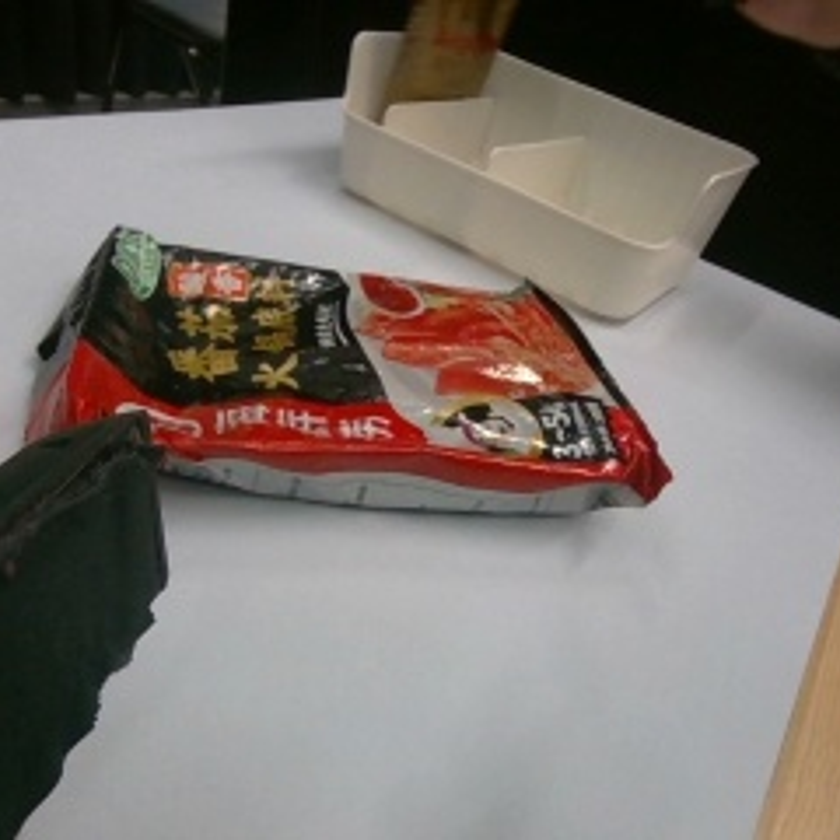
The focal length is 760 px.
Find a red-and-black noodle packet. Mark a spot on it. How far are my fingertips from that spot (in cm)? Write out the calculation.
Where the fingertips would meet: pixel (520, 471), depth ≈ 11.4 cm
Red-and-black noodle packet: pixel (344, 376), depth ≈ 27.6 cm
Forward = object depth − fingertip depth = 27.6 − 11.4 = 16.2 cm
Right of the fingertips ≈ -5.0 cm
Down from the fingertips ≈ -2.4 cm
Distance = √(forward² + right² + down²) = √(16.2² + (-5.0)² + (-2.4)²) = 17.1 cm
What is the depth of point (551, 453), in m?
0.256
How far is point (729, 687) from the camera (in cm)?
23.5
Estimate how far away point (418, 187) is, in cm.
45.2
